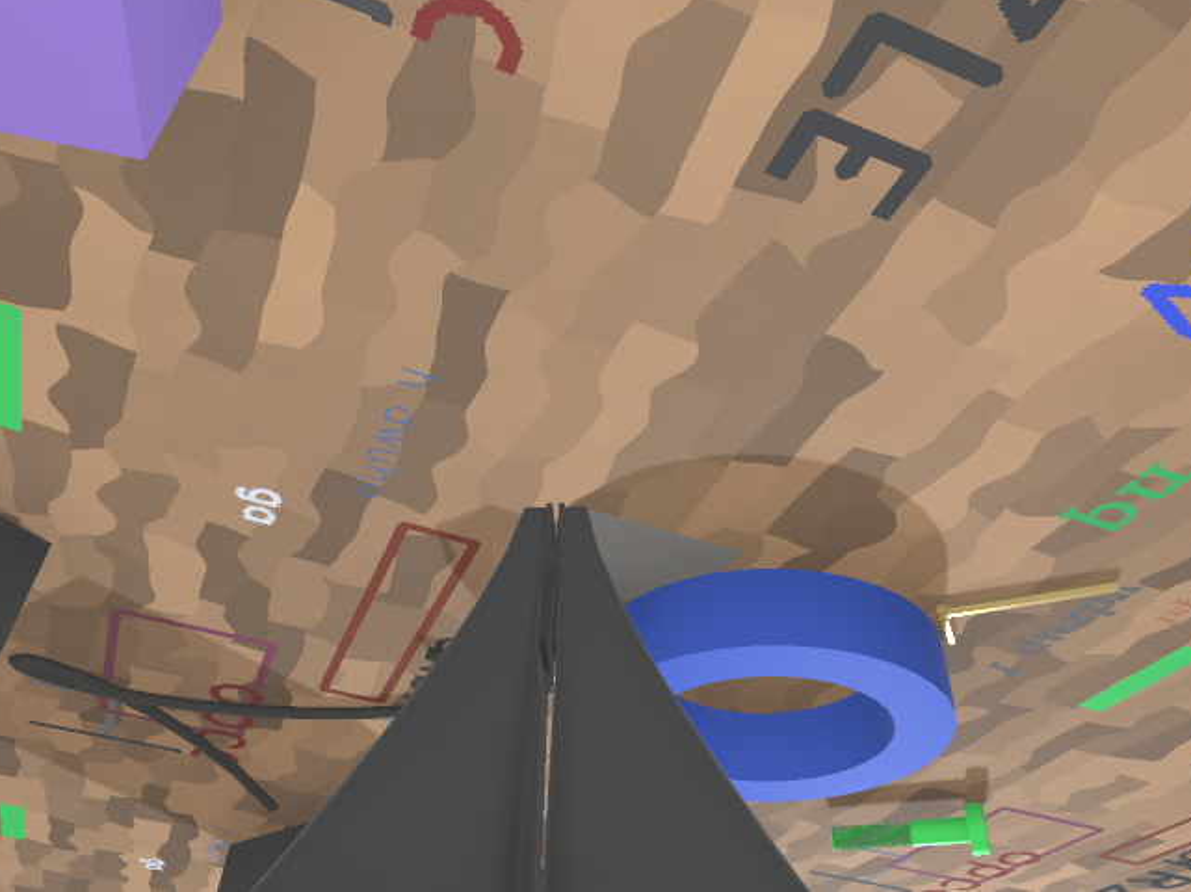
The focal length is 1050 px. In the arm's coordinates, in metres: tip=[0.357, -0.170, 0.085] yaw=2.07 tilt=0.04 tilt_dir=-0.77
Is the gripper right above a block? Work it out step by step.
Block: pixel (75, 10)
Spot straight below the gripper: (594, 136)
Offset right in the image ≈ -0.063 m
Offset up in the image ≈ 0.046 m
Image right, in the arm's axes = (cos(yaw), sin(yaw)) = (cos(2.07), sin(2.07)) = (-0.479, 0.878)
Image up, in the arm's axes = (-sin(yaw), cos(yaw)) = (-0.878, -0.479)
Move = offset right × image right + offset up × image up = -0.063 × (-0.479, 0.878) + 0.046 × (-0.878, -0.479) = (-0.010, -0.077) m
Goal = tip + move = (0.357, -0.170) + (-0.010, -0.077) = (0.347, -0.247) m
Distance to move = √((-0.010)² + (-0.077)²) = 0.078 m
Lined up (within 0.02 m)? 0.078 ≥ 0.02, so no
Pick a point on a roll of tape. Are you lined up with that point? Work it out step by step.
Roll of tape: pixel (805, 643)
Spot straight below the gripper: (594, 136)
Offset right in the image ≈ 0.053 m
Offset up in the image ≈ -0.145 m
Image right, in the arm's axes = (cos(yaw), sin(yaw)) = (cos(2.07), sin(2.07)) = (-0.479, 0.878)
Image up, in the arm's axes = (-sin(yaw), cos(yaw)) = (-0.878, -0.479)
Move = offset right × image right + offset up × image up = 0.053 × (-0.479, 0.878) + (-0.145) × (-0.878, -0.479) = (0.102, 0.116) m
Goal = tip + move = (0.357, -0.170) + (0.102, 0.116) = (0.459, -0.054) m
Distance to move = √(0.102² + 0.116²) = 0.154 m
Lined up (within 0.02 m)? 0.154 ≥ 0.02, so no
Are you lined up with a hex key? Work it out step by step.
Hex key: pixel (1019, 603)
Spot straight below the gripper: (594, 136)
Offset right in the image ≈ 0.116 m
Offset up in the image ≈ -0.155 m
Image right, in the arm's axes = (cos(yaw), sin(yaw)) = (cos(2.07), sin(2.07)) = (-0.479, 0.878)
Image up, in the arm's axes = (-sin(yaw), cos(yaw)) = (-0.878, -0.479)
Move = offset right × image right + offset up × image up = 0.116 × (-0.479, 0.878) + (-0.155) × (-0.878, -0.479) = (0.081, 0.176) m
Goal = tip + move = (0.357, -0.170) + (0.081, 0.176) = (0.438, 0.006) m
Distance to move = √(0.081² + 0.176²) = 0.194 m
Lined up (within 0.02 m)? 0.194 ≥ 0.02, so no
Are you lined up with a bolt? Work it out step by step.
Bolt: pixel (918, 833)
Spot straight below the gripper: (594, 136)
Offset right in the image ≈ 0.117 m
Offset up in the image ≈ -0.318 m
Image right, in the arm's axes = (cos(yaw), sin(yaw)) = (cos(2.07), sin(2.07)) = (-0.479, 0.878)
Image up, in the arm's axes = (-sin(yaw), cos(yaw)) = (-0.878, -0.479)
Move = offset right × image right + offset up × image up = 0.117 × (-0.479, 0.878) + (-0.318) × (-0.878, -0.479) = (0.223, 0.255) m
Goal = tip + move = (0.357, -0.170) + (0.223, 0.255) = (0.580, 0.085) m
Distance to move = √(0.223² + 0.255²) = 0.339 m
Lined up (within 0.02 m)? 0.339 ≥ 0.02, so no
